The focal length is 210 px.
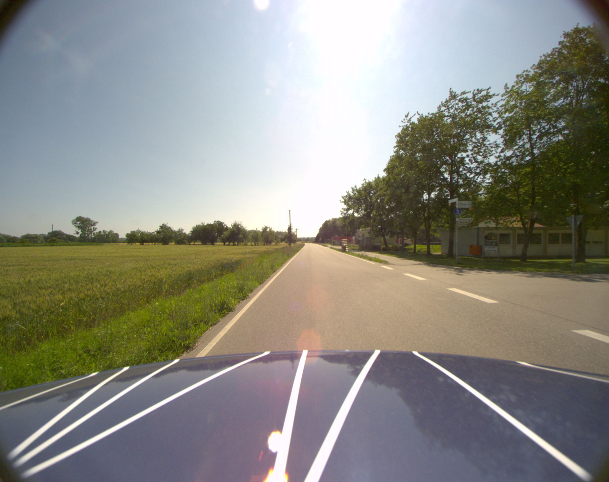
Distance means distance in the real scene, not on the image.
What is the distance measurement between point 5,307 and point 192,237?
257 feet

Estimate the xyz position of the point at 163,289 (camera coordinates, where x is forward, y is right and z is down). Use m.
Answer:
(6.05, -4.03, 1.29)

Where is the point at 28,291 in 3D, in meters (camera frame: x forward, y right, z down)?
(4.48, -5.81, 1.01)

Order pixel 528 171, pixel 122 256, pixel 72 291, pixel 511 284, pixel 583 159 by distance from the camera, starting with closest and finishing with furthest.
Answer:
pixel 72 291 → pixel 511 284 → pixel 583 159 → pixel 528 171 → pixel 122 256

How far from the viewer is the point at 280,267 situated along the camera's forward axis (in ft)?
43.8

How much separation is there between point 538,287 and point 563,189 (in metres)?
9.55

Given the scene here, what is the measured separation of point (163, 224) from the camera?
78356 mm

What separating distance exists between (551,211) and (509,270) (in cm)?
471

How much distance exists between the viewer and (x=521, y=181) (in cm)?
1505

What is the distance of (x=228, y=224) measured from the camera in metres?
78.7

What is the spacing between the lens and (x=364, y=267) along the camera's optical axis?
12630 millimetres

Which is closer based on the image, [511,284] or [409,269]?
[511,284]

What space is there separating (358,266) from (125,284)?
1124 centimetres

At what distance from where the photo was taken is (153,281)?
603cm

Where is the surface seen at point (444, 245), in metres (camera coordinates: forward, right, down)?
(25.88, 16.83, 0.21)

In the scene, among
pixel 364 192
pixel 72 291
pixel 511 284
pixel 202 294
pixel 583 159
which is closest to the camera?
pixel 72 291

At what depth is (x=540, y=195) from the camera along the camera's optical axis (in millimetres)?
14680

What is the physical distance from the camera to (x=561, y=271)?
10.7 meters

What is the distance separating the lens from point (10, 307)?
3745 mm

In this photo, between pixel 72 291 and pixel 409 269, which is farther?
pixel 409 269

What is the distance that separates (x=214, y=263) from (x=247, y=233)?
64.6 metres

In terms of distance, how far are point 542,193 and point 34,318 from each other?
21034mm

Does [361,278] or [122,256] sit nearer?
[361,278]
